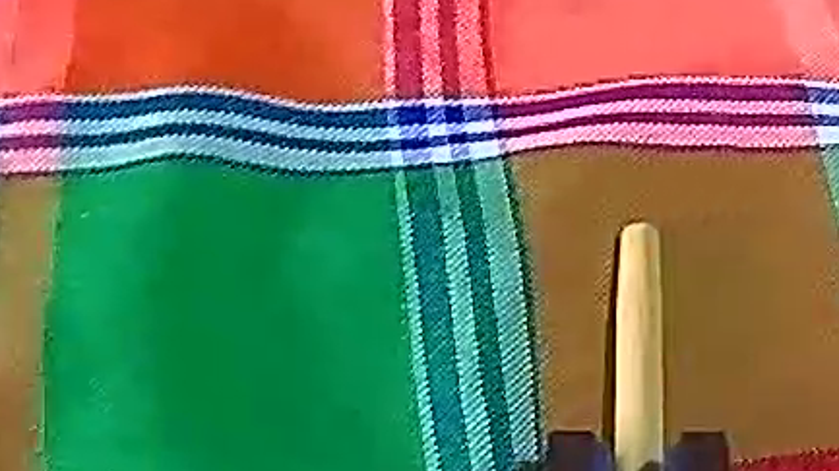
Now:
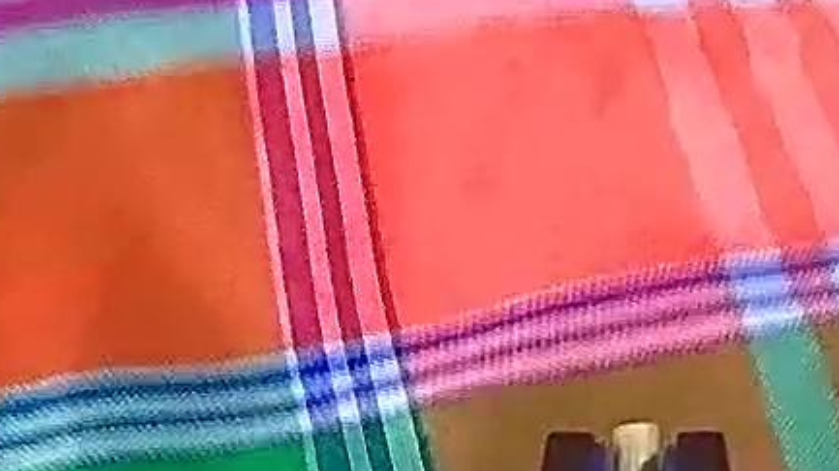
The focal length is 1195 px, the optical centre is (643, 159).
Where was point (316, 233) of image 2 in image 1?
[429, 4]
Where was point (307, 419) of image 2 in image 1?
[400, 156]
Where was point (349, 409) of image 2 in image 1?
[442, 152]
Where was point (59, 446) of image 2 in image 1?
[154, 144]
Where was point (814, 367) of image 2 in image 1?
out of view
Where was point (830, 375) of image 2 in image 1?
out of view
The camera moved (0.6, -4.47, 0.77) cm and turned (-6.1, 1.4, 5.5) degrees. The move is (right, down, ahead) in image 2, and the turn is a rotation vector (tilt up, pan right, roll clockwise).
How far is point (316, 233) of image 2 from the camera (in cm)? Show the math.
In image 1: (429, 4)
Lens distortion: too large to triangulate
Estimated depth ≈ 14.9 cm
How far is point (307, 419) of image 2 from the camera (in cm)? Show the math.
In image 1: (400, 156)
Lens distortion: too large to triangulate
Estimated depth ≈ 13.8 cm
